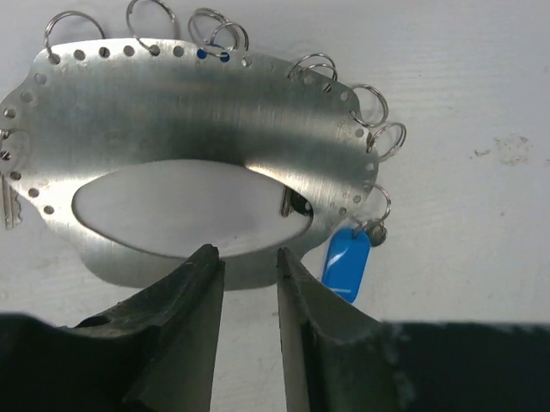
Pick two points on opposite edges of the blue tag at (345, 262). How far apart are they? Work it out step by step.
Real span: about 2.3 cm
Edge pixels: (326, 257), (365, 268)
Span in pixels = sqrt((365 - 326)^2 + (268 - 257)^2) = 41 px
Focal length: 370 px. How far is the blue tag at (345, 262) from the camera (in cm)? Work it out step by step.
Depth = focal length * real span / span in pixels = 370 * 2.3 / 41 = 20.8 cm
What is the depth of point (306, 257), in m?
0.203
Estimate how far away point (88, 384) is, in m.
0.044
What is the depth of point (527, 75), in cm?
20.0
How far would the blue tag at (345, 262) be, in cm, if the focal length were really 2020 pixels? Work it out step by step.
Depth = focal length * real span / span in pixels = 2020 * 2.3 / 41 = 113.3 cm
